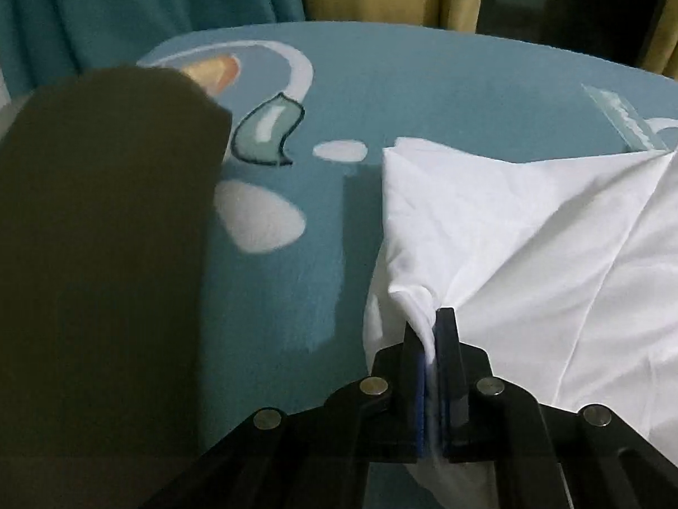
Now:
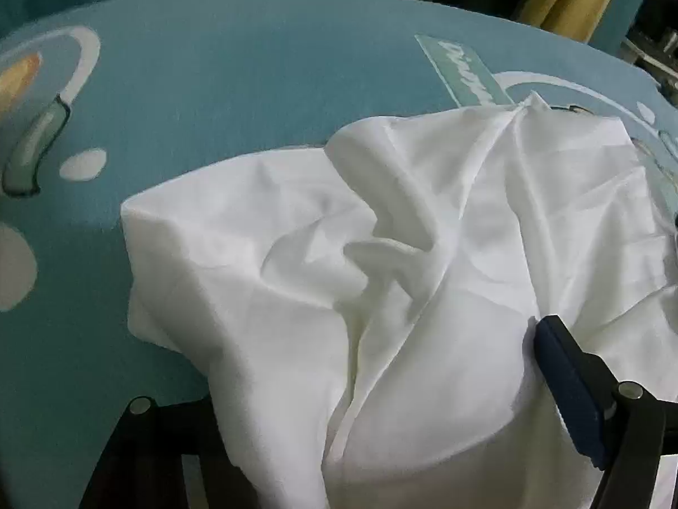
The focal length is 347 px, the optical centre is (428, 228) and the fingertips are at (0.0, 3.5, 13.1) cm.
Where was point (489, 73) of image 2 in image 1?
[642, 118]
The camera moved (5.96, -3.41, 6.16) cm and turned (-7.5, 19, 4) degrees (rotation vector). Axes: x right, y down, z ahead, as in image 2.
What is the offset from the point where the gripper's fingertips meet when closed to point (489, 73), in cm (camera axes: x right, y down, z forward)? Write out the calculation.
Match in image 1: (642, 118)
Lens distortion: too large to triangulate
Estimated depth ≈ 30.1 cm
Right of the camera ≈ 5.8 cm
Down from the camera ≈ -14.6 cm
Offset = (right, down, depth) − fingertips = (5.8, -14.6, 30.1) − (0.0, 3.5, 13.1) = (5.8, -18.1, 17.0) cm
Between the fingers? no
